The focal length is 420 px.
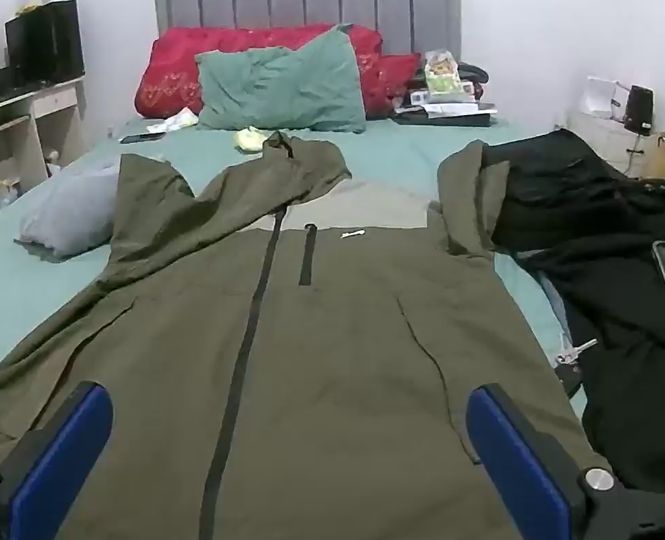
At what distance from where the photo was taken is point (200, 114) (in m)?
1.404

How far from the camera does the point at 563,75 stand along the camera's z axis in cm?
180.5

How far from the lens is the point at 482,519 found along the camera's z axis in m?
0.255

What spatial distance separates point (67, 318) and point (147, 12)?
1889 millimetres

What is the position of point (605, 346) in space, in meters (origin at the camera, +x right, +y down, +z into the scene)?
(0.301, 0.083, 0.388)

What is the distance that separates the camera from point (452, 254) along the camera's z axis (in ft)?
1.899

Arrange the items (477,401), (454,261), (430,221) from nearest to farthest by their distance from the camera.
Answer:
1. (477,401)
2. (454,261)
3. (430,221)

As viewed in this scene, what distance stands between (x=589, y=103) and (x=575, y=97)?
10.1cm

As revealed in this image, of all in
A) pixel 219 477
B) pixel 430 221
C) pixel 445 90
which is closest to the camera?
pixel 219 477

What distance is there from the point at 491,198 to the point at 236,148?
0.770 metres

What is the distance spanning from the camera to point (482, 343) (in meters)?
0.420

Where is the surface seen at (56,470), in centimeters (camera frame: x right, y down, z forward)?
(-5.7, 4.3, 6.8)

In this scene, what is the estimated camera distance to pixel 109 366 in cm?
38.9

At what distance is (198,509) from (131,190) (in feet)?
1.706

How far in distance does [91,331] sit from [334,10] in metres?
1.775

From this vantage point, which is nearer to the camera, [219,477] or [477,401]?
[477,401]

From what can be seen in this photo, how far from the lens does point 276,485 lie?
0.290 m

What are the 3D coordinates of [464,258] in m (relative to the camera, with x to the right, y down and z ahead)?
(0.176, -0.015, 0.543)

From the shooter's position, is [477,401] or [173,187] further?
[173,187]

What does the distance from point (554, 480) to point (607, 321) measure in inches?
16.89

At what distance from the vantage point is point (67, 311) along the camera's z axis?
1.489 ft

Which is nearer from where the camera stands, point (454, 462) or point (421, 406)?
point (454, 462)

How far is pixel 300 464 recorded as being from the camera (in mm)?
309
